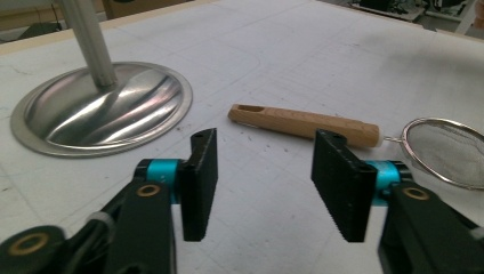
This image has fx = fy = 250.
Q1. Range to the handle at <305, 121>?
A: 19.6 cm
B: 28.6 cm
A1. A

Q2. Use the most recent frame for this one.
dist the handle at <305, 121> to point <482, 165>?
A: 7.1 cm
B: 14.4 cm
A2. B

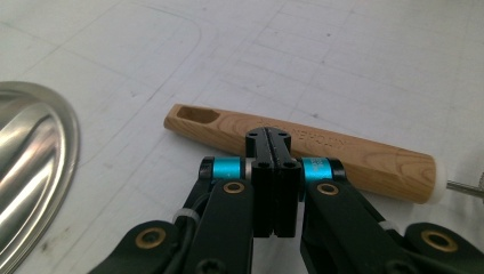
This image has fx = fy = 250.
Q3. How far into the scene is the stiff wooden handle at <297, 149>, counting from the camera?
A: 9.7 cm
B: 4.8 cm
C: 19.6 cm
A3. A

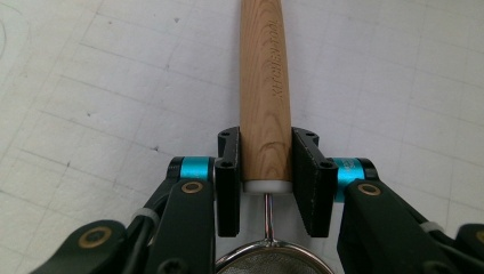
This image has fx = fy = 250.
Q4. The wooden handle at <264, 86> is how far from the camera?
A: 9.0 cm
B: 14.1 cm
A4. A

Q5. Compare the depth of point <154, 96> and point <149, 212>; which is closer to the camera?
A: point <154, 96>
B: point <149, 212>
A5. B

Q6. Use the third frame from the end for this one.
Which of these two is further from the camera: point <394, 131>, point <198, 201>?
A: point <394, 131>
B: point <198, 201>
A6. A

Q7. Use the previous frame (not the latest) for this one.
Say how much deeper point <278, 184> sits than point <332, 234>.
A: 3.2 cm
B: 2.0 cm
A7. B

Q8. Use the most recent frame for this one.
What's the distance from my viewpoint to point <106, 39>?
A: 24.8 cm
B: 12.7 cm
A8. B

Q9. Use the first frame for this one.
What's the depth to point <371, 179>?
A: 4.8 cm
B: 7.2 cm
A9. B

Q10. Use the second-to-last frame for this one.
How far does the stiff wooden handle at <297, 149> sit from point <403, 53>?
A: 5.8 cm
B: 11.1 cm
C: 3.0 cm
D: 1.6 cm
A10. B

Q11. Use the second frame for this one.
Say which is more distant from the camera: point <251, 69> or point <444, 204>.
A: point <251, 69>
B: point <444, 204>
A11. A

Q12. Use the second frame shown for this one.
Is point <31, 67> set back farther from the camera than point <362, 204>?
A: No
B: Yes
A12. B

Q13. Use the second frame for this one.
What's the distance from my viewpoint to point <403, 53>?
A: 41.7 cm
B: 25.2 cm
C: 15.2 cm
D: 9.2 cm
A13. C

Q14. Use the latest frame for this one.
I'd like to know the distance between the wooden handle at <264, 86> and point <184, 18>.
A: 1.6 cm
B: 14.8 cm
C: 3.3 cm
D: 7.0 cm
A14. D

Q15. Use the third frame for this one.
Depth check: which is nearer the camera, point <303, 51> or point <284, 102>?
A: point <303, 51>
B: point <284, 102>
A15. B

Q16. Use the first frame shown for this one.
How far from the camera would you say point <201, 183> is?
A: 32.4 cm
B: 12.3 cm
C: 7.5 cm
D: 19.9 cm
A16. C

